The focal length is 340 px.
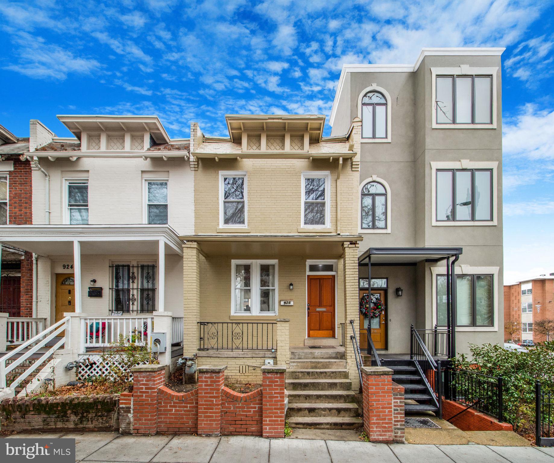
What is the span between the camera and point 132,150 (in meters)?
10.8

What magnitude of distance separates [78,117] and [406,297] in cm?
1177

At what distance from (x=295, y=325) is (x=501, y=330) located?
645 centimetres

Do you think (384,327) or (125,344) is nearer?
(125,344)

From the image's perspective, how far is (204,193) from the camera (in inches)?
414

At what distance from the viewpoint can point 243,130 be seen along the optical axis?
10453 mm

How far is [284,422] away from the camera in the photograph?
6828 millimetres

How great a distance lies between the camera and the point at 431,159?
11.0m

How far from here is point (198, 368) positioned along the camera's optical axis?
625 cm

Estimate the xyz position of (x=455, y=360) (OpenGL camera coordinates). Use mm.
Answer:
(4724, -3419, -9062)

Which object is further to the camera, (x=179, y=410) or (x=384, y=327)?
(x=384, y=327)

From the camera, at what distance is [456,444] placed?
247 inches

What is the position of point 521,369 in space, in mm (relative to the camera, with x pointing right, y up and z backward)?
(5781, -3248, -8102)

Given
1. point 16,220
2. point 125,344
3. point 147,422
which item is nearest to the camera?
point 147,422

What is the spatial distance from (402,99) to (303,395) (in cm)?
991

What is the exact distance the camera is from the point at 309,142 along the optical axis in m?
10.7

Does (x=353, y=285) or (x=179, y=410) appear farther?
(x=353, y=285)

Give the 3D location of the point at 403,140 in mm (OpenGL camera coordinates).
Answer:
(4329, 3101, -11750)

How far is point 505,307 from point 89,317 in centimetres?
5604

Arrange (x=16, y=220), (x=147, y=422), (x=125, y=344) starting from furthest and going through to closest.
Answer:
(x=16, y=220) → (x=125, y=344) → (x=147, y=422)

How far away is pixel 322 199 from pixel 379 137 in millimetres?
3252

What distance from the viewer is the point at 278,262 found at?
416 inches

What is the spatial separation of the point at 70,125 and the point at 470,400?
43.7 ft
